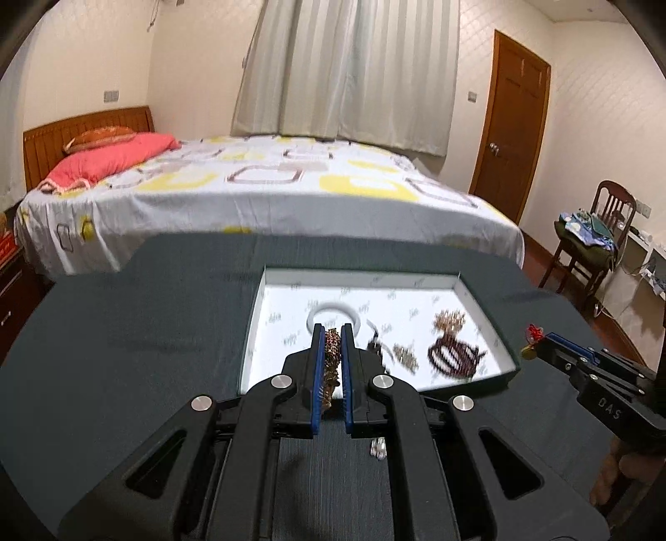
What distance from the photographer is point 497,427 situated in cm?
4.8

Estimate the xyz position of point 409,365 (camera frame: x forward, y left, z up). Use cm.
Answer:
(28.3, -9.1, -11.6)

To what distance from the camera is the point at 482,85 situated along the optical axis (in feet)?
4.943

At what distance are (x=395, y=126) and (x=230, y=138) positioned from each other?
1.234 m

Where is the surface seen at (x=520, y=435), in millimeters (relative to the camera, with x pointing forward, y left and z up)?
(191, -221, -196)

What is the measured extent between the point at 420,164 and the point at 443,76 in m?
0.804

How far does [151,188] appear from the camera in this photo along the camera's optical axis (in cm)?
58.2

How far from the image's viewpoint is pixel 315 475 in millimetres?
171

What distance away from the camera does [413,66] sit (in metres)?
1.398

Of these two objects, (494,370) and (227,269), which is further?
(227,269)

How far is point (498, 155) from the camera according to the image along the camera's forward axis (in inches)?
72.69

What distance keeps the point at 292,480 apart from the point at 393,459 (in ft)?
0.611

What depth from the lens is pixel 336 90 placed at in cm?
150.7

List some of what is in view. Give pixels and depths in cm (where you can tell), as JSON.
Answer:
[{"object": "green tray", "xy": [255, 321], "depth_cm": 30.4}, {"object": "gold brooch", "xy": [331, 366], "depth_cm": 12.1}, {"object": "dark cloth table", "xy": [125, 333], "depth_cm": 25.5}, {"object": "bed", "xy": [258, 187], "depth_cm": 60.0}, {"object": "wooden chair", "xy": [596, 257]}, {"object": "door", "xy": [516, 133], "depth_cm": 171.8}]

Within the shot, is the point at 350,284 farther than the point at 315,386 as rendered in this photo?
Yes

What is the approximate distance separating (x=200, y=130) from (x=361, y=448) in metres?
2.217

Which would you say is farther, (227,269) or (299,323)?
(227,269)

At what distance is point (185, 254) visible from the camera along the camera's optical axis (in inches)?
17.78
